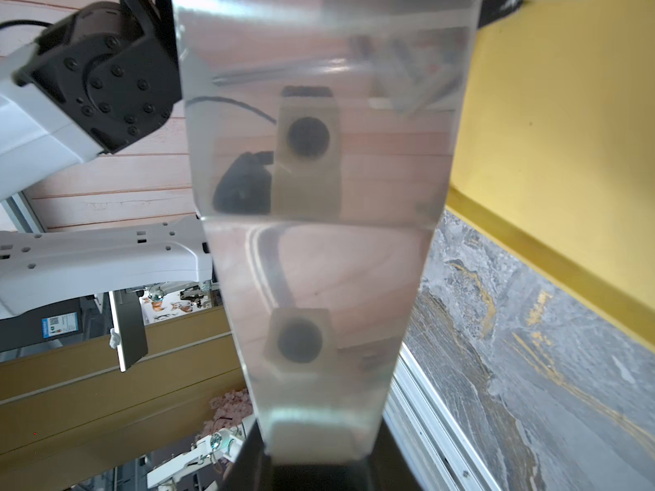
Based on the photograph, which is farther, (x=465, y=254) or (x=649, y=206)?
(x=465, y=254)

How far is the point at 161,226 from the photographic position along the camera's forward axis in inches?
11.49

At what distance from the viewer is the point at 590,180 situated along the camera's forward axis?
0.13m

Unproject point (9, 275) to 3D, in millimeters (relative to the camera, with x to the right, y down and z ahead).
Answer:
(-265, 23, 223)

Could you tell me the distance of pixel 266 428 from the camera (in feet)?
0.21

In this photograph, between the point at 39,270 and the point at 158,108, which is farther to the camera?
the point at 39,270

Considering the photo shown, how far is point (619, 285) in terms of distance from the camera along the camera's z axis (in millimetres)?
125

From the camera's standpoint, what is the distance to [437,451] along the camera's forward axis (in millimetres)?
259

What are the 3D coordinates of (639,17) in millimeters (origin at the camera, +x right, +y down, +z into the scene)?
(119, -81, 107)

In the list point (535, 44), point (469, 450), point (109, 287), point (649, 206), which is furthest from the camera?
point (109, 287)

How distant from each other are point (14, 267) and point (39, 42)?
17.5 cm

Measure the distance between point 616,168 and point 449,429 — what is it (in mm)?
215

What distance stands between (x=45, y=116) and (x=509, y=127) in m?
0.27

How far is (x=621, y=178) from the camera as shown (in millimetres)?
120

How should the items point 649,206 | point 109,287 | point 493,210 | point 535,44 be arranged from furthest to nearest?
1. point 109,287
2. point 493,210
3. point 535,44
4. point 649,206

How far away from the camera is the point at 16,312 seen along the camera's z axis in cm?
24.2

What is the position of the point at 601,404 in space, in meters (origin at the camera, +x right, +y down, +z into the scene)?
(0.137, 0.074, 0.143)

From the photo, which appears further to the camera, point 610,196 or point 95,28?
point 95,28

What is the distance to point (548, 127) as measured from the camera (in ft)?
0.45

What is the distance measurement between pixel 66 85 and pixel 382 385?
221 millimetres

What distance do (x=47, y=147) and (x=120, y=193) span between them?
1.431 feet

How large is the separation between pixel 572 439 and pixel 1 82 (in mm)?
365

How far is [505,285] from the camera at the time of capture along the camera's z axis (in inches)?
6.87
